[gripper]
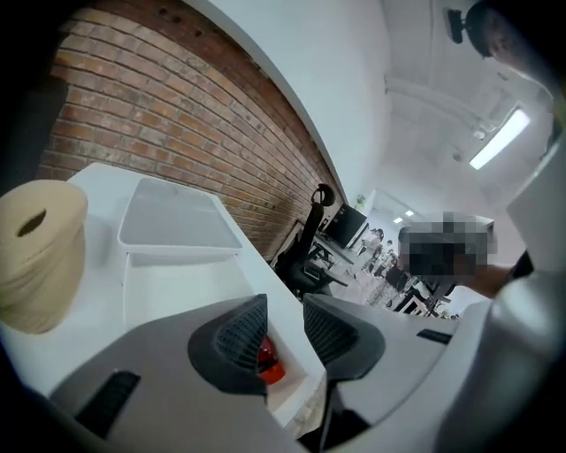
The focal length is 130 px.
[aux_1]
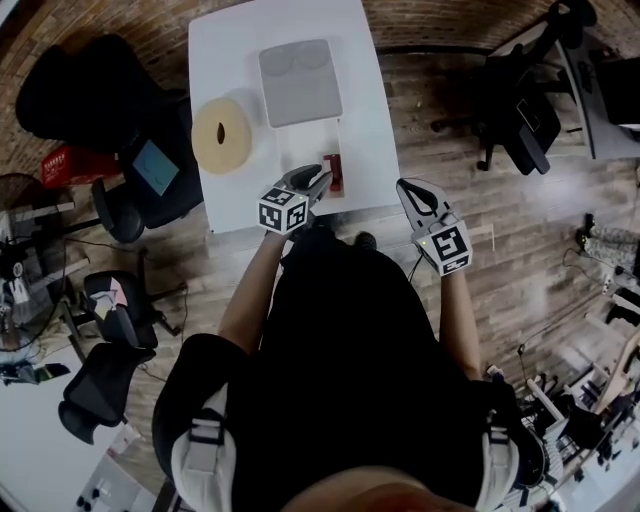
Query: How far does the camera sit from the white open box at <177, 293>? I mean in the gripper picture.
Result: About 0.16 m.
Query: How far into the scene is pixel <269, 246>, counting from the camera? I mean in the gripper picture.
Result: About 1.56 m.
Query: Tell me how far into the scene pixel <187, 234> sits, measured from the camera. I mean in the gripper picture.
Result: About 0.19 m.
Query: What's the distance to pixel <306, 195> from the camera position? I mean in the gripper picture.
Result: About 1.46 m.
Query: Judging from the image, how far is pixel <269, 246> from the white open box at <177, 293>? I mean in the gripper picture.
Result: About 1.40 m.
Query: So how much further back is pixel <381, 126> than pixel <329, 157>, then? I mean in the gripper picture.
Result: About 0.37 m.
